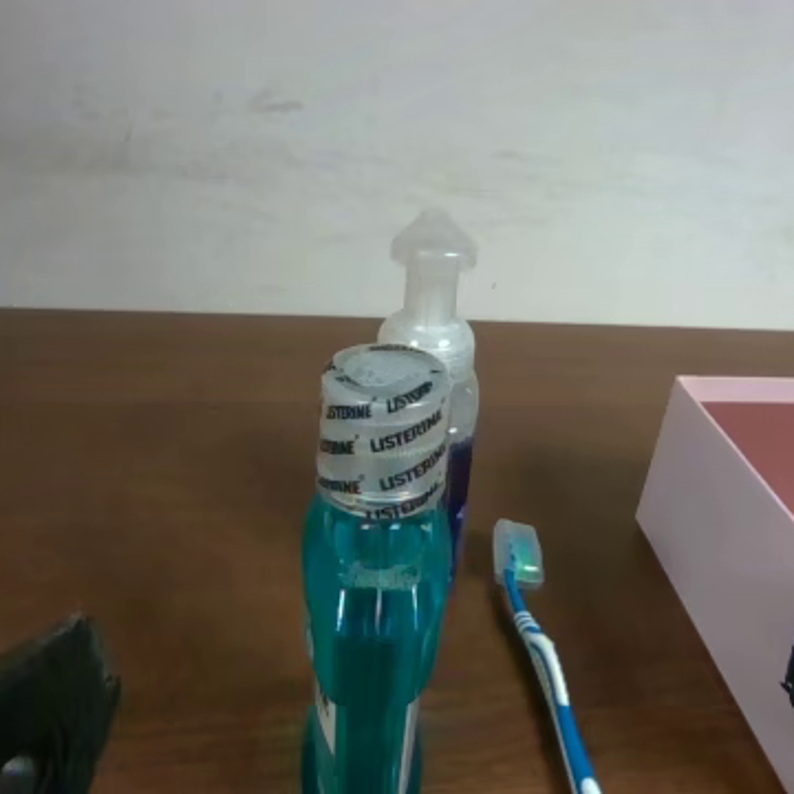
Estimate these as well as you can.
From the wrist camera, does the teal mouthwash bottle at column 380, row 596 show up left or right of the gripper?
From what I can see, left.
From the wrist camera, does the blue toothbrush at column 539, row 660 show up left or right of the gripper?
From what I can see, right.
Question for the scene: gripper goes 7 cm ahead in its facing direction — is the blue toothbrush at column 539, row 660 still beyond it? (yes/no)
Yes
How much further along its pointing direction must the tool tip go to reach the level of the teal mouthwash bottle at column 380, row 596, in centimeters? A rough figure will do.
Around 6 cm to go.
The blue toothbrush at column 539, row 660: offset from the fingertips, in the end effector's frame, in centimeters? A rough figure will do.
You'd move 3 cm right, 17 cm down and 16 cm forward.
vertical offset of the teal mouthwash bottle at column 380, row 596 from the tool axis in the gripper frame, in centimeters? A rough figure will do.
Shift 4 cm down.
